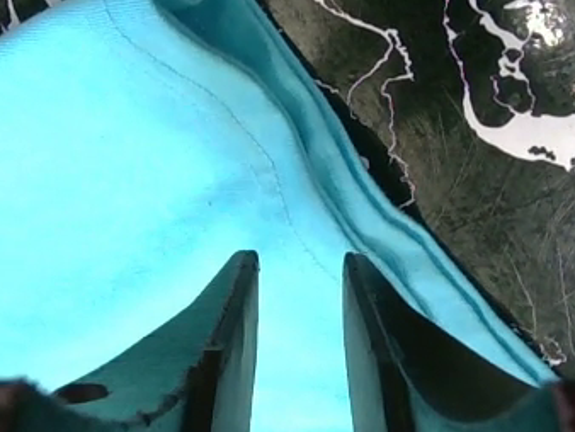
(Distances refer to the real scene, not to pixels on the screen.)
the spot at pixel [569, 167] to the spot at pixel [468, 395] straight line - 10.5 cm.
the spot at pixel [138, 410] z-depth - 6.7 cm.
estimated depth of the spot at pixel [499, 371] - 8.3 cm.
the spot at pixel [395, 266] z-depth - 18.4 cm.
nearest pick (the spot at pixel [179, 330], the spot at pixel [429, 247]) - The spot at pixel [179, 330].
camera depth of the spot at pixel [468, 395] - 7.3 cm.
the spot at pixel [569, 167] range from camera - 16.0 cm.
